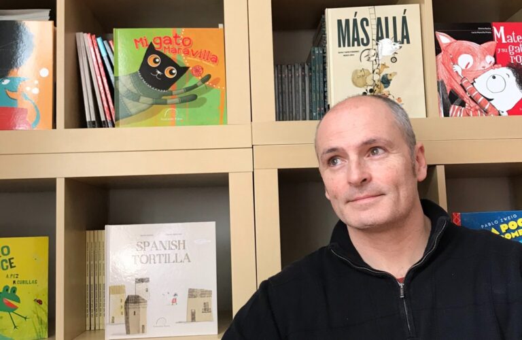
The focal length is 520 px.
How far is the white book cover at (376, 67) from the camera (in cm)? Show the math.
Opposite edges: (413, 4), (413, 118)
Real span ≈ 31.4 cm
Span in the image = 118 - 4 = 114 px
Distance from the camera = focal length × real span / span in the image = 520 × 31.4 / 114 = 143.2 cm
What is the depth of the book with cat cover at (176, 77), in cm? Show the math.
Opposite edges: (114, 77), (225, 77)
Real span ≈ 30.2 cm
Span in the image = 225 - 114 = 111 px
Distance from the camera = focal length × real span / span in the image = 520 × 30.2 / 111 = 141.5 cm
